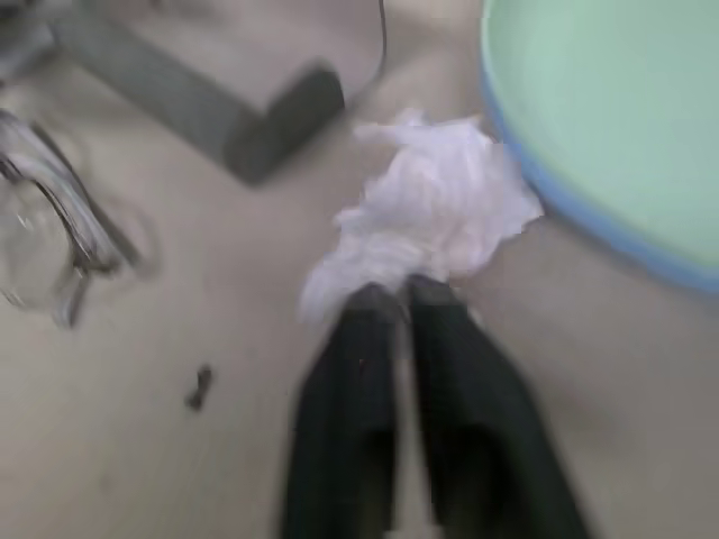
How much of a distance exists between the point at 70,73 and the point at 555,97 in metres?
0.255

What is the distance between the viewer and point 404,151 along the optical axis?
0.381 ft

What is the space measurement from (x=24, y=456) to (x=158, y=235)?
87mm

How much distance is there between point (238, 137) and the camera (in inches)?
6.74

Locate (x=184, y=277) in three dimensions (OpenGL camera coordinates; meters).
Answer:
(-0.064, -0.004, -0.164)

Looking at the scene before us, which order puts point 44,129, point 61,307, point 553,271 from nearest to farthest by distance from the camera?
point 553,271, point 61,307, point 44,129

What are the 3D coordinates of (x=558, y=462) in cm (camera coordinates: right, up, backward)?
(2.7, -2.7, -6.1)

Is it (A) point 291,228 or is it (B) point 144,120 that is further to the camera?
(B) point 144,120

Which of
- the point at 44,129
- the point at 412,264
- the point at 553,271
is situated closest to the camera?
the point at 412,264

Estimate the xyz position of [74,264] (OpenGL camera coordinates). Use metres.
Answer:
(-0.114, 0.001, -0.178)

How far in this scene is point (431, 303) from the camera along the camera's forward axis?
80 mm

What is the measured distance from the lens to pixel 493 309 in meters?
0.128

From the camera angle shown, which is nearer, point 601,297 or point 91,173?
point 601,297

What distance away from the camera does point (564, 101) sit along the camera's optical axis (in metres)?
0.154

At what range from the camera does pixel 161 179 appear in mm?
192

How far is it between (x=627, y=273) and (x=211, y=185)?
153 mm

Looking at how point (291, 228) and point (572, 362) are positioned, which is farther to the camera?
point (291, 228)

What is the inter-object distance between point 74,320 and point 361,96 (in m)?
0.144

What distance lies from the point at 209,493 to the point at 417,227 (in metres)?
0.095

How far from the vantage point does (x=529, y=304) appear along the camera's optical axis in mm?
129

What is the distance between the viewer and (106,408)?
0.480 ft

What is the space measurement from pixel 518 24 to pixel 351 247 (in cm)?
12.4

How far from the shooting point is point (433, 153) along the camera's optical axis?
117 mm
